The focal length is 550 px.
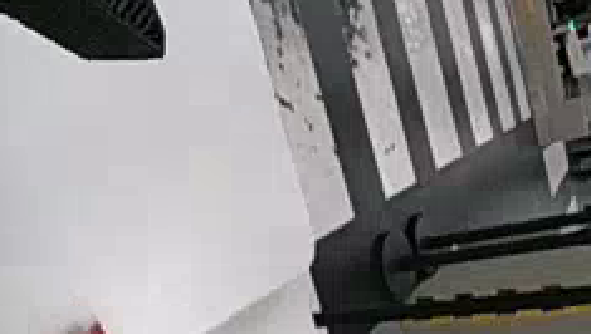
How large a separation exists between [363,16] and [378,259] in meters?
1.194

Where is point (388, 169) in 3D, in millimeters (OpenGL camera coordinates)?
(451, -13, -2598)

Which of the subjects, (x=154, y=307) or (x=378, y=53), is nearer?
(x=154, y=307)

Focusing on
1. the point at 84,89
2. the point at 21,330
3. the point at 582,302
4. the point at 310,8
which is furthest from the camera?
the point at 310,8

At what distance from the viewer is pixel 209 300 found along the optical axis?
18.92 inches

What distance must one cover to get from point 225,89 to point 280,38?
1554mm

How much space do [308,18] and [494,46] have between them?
3217 millimetres

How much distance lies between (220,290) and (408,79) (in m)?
2.695

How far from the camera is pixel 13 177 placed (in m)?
0.373

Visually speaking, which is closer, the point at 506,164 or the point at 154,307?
the point at 154,307

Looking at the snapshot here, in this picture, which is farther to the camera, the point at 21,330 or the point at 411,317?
the point at 411,317

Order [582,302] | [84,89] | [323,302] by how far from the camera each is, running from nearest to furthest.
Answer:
[84,89] → [582,302] → [323,302]

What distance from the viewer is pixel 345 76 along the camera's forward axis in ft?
7.959

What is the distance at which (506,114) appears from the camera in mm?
4878

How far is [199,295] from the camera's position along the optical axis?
0.473m

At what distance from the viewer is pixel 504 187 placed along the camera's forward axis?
169.67 inches

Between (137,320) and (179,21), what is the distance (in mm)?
270

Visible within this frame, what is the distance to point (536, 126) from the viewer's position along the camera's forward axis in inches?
235.61

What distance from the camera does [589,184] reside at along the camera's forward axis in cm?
970.9

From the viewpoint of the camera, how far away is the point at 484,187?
3853mm

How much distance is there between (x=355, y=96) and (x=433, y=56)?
1219mm

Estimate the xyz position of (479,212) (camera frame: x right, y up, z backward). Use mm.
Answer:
(1267, -310, -3631)

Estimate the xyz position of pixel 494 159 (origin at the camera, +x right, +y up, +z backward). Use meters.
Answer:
(1.586, 0.064, -4.208)
